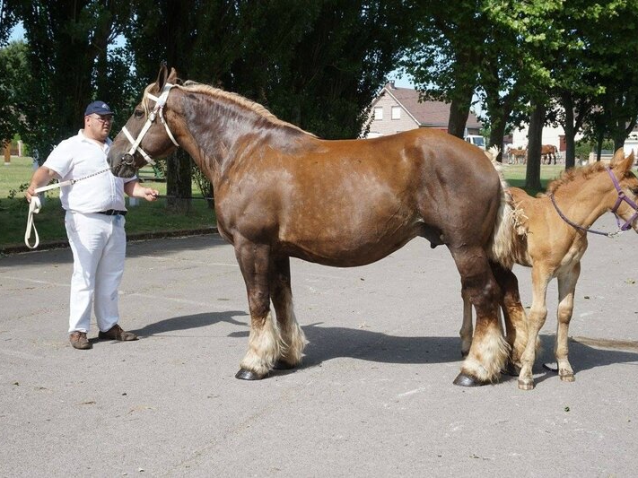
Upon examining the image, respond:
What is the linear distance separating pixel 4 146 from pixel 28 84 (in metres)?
1.89

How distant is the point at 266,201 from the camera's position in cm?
555

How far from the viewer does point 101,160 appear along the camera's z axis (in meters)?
6.72

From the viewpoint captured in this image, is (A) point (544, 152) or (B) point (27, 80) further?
(A) point (544, 152)

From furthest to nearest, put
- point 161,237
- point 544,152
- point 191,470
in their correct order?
point 544,152 → point 161,237 → point 191,470

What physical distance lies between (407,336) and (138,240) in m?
8.51

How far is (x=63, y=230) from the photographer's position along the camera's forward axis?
14164 millimetres

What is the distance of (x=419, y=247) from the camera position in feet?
46.2

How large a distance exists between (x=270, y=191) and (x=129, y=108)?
458 inches

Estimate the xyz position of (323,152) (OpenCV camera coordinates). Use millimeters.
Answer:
(34, -651, 5629)

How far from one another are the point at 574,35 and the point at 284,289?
855 inches

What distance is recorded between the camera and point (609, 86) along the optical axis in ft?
99.5

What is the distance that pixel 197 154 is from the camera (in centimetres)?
605

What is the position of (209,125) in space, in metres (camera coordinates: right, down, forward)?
(-0.88, -0.91, 5.96)

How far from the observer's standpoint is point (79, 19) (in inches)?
553

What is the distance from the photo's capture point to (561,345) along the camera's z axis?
5.68 meters

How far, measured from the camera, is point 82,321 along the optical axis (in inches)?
260

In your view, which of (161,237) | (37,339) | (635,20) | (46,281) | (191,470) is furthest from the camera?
(635,20)

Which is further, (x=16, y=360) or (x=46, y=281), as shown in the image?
(x=46, y=281)

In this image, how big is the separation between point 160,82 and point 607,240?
1151cm

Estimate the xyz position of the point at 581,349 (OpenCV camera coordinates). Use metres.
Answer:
(2.33, 0.98, 6.61)

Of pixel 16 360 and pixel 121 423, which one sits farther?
pixel 16 360

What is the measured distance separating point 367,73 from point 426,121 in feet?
172
